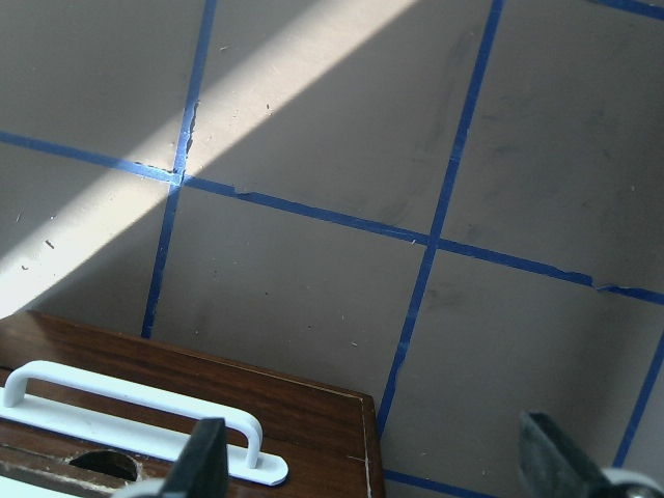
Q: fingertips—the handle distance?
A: 217 millimetres.
